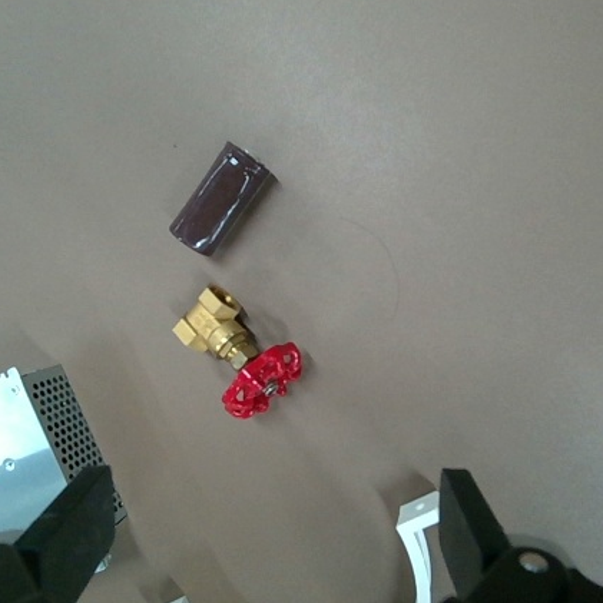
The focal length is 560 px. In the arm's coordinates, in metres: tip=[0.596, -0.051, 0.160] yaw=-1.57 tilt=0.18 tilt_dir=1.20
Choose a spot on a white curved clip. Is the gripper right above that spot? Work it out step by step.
White curved clip: pixel (418, 514)
Where the gripper would land: (342, 387)
Error right in the image ≈ 0.043 m
Error up in the image ≈ -0.065 m
Image right, in the arm's axes = (cos(yaw), sin(yaw)) = (cos(-1.57), sin(-1.57)) = (0.001, -1.000)
Image up, in the arm's axes = (-sin(yaw), cos(yaw)) = (1.000, 0.001)
Move = error right × image right + error up × image up = 0.043 × (0.001, -1.000) + (-0.065) × (1.000, 0.001) = (-0.065, -0.043) m
Target = tip + move = (0.596, -0.051) + (-0.065, -0.043) = (0.531, -0.094) m
Length of the move = √((-0.065)² + (-0.043)²) = 0.078 m
Lined up (within 0.02 m)? 0.078 ≥ 0.02, so no
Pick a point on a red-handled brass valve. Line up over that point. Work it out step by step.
Red-handled brass valve: pixel (212, 328)
Where the gripper would land: (342, 387)
Error right in the image ≈ -0.071 m
Error up in the image ≈ 0.037 m
Image right, in the arm's axes = (cos(yaw), sin(yaw)) = (cos(-1.57), sin(-1.57)) = (0.001, -1.000)
Image up, in the arm's axes = (-sin(yaw), cos(yaw)) = (1.000, 0.001)
Move = error right × image right + error up × image up = -0.071 × (0.001, -1.000) + 0.037 × (1.000, 0.001) = (0.037, 0.071) m
Target = tip + move = (0.596, -0.051) + (0.037, 0.071) = (0.633, 0.020) m
Length of the move = √(0.037² + 0.071²) = 0.080 m
Lined up before moving (within 0.02 m)? 0.080 ≥ 0.02, so no
